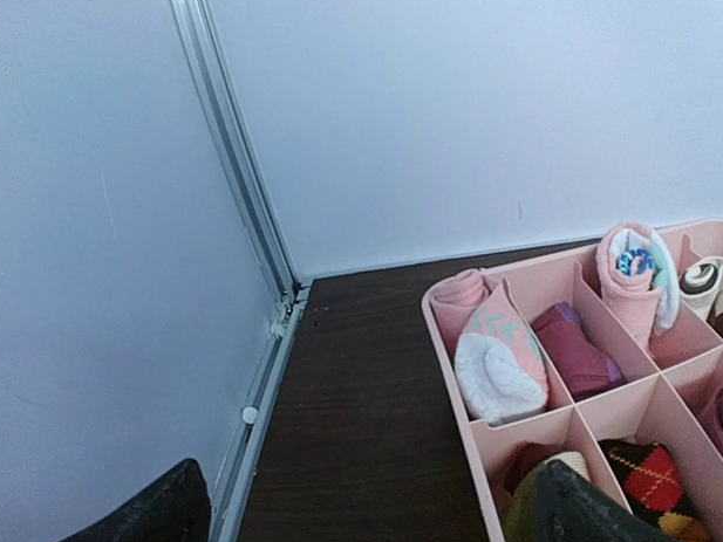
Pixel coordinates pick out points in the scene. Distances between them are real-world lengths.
A straight line from pixel 165,434 to pixel 258,137 would be 338 mm long.
The image puts pixel 258,137 at a depth of 442 mm.
Pixel 158,493 and pixel 299,224 are 440 mm apart.
From the lens, pixel 299,224 is about 496 mm away.
From pixel 291,74 to pixel 31,191 it is 302 mm.
